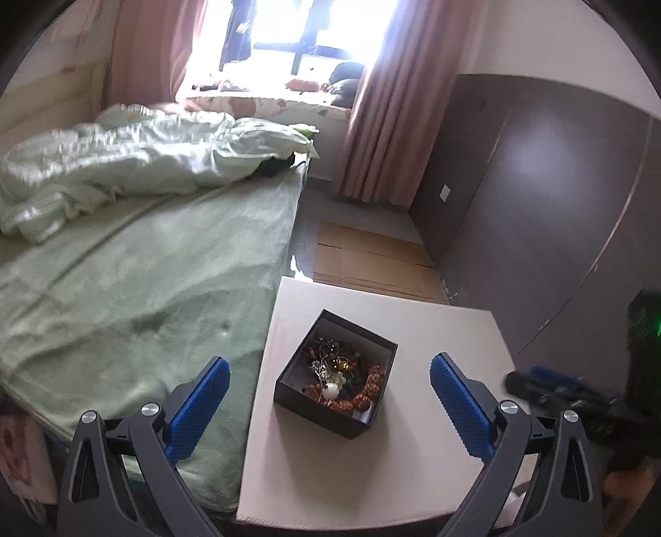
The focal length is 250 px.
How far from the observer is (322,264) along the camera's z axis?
1.200 metres

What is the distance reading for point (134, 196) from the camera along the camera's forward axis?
524 mm

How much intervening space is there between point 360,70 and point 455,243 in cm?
138.7

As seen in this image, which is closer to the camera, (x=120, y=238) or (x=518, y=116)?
(x=120, y=238)

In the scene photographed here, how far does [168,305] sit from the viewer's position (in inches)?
12.66

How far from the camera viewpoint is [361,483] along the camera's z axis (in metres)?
0.214

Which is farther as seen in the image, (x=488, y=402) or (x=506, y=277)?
(x=506, y=277)

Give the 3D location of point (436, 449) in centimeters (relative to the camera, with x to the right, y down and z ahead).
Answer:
(13.8, 21.6, 25.5)

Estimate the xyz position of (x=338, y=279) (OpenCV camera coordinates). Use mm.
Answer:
(40, -16, 1151)

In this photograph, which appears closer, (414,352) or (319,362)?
(319,362)

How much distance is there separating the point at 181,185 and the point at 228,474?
65.1cm

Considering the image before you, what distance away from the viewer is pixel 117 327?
266 mm

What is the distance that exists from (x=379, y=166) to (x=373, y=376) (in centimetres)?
158.3

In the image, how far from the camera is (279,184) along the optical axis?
0.712 metres

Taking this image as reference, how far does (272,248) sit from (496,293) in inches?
34.48

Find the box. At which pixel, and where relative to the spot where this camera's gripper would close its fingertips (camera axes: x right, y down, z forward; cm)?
[336, 384], offset (0.7, 7.8, 13.5)

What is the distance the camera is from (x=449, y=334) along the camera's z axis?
41.4 centimetres

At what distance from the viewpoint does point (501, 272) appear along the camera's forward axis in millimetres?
846
